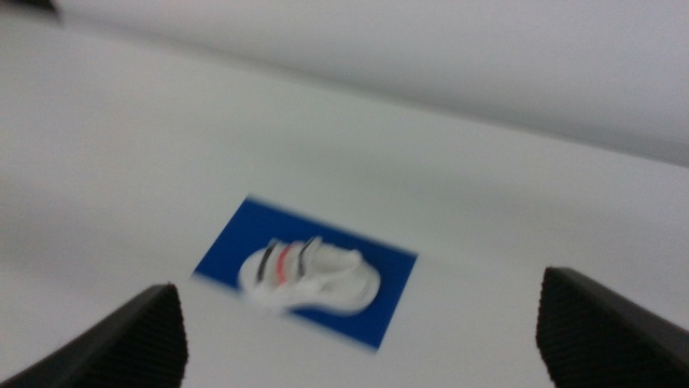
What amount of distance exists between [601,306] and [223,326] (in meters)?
0.370

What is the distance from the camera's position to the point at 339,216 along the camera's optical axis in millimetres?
490

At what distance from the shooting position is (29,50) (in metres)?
0.722

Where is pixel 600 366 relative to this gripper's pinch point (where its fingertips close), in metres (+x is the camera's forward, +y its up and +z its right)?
(-0.025, -0.001, 0.043)

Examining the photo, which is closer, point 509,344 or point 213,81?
point 509,344

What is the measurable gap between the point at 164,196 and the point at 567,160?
1.409ft

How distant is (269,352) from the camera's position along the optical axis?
0.402 meters

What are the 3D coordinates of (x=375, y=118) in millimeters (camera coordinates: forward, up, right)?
(577, 93, 45)

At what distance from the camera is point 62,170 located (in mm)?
556

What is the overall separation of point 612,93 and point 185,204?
484 mm

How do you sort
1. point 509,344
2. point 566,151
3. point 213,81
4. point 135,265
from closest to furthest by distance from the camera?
point 509,344
point 135,265
point 566,151
point 213,81

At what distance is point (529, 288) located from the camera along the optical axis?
427 millimetres

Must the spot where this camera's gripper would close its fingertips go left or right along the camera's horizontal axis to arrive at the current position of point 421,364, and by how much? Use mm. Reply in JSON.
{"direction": "right", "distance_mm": 60}

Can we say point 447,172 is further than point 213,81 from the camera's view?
No

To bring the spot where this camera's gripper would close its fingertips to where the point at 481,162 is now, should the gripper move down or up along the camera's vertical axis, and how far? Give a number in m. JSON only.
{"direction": "up", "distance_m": 0.069}

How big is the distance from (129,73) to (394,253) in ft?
1.488

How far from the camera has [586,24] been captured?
0.504m

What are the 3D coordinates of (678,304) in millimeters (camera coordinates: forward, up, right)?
(406, -90, 285)

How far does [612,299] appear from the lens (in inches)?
3.80

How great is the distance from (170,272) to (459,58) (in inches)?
16.14

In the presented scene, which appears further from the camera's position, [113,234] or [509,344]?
[113,234]

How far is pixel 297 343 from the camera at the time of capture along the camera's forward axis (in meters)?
0.406

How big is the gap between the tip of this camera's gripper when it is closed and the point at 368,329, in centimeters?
30.2

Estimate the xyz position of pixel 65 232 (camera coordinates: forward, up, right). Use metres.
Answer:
(0.498, -0.036, -0.277)

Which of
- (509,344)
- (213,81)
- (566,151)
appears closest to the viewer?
(509,344)

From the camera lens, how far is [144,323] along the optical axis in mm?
101

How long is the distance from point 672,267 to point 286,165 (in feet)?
1.249
